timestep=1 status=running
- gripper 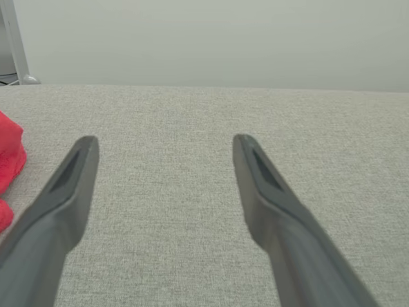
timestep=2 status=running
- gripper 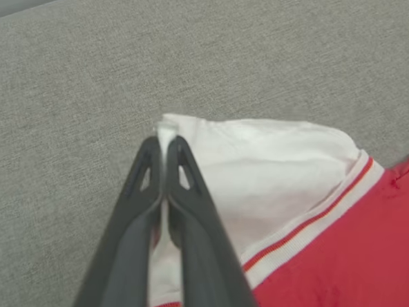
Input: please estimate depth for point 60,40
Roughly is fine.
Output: 219 mm
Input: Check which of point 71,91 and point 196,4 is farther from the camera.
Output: point 196,4
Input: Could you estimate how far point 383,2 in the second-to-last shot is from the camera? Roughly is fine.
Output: 563 mm
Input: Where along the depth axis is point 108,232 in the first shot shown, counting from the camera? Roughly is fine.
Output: 237 mm
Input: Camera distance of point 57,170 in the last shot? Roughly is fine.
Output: 183 mm
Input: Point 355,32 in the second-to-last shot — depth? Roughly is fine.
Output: 595 mm
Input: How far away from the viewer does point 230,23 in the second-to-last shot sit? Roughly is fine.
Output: 578 mm
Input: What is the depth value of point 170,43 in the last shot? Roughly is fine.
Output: 226 mm
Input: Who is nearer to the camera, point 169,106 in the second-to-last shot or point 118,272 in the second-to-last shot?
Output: point 118,272 in the second-to-last shot
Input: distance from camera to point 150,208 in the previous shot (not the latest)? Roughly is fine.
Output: 257 mm
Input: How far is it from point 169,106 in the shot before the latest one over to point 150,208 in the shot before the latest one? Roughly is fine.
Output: 154 mm
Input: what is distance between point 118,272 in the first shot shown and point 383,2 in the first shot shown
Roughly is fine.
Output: 581 mm
